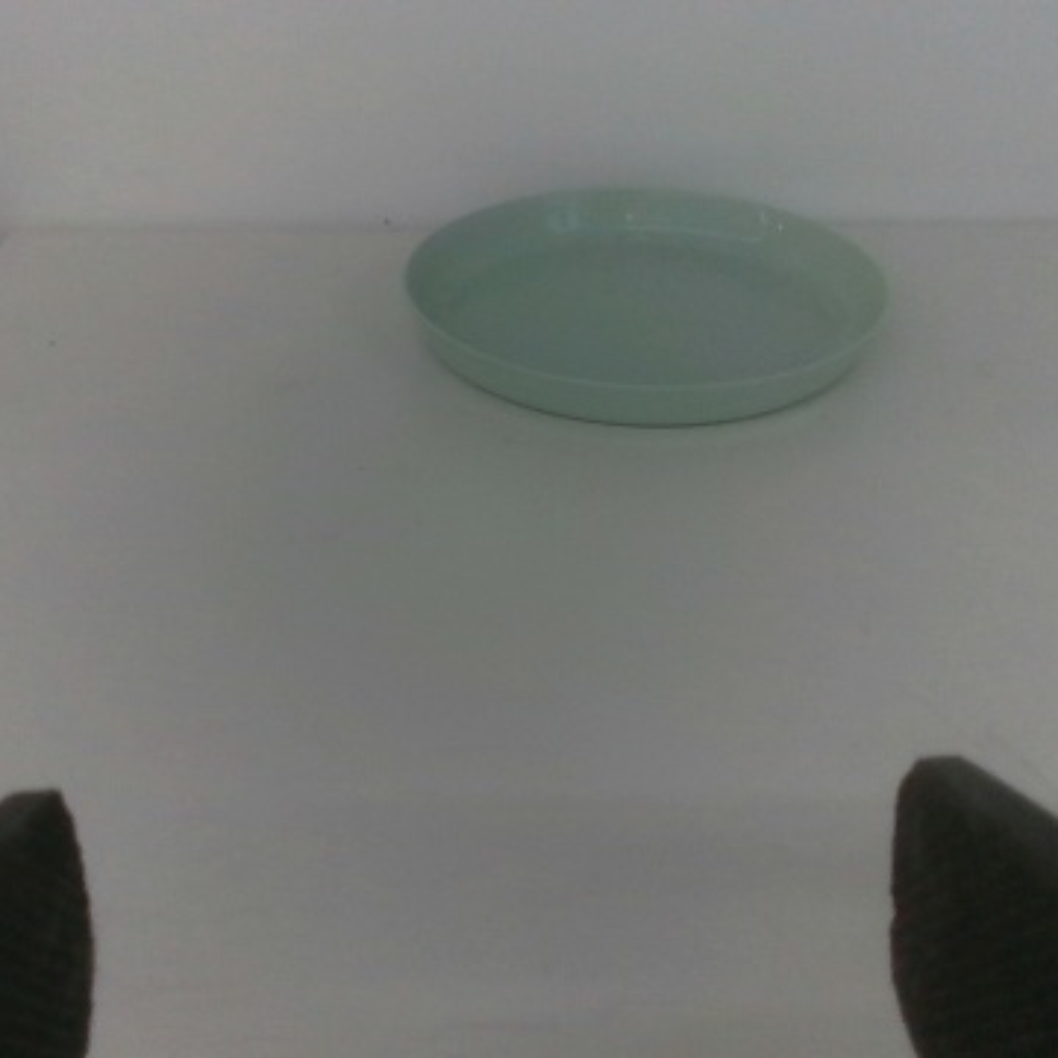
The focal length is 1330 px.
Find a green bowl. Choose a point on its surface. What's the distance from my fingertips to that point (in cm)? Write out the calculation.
Where the fingertips would meet: at (514, 855), depth ≈ 11.9 cm
Green bowl: at (630, 307), depth ≈ 54.6 cm
Forward = object depth − fingertip depth = 54.6 − 11.9 = 42.7 cm
Right of the fingertips ≈ 6.1 cm
Down from the fingertips ≈ -12.2 cm
Distance = √(forward² + right² + down²) = √(42.7² + 6.1² + (-12.2)²) = 44.8 cm
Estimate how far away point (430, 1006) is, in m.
0.268
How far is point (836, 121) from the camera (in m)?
0.593
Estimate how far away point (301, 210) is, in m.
0.623
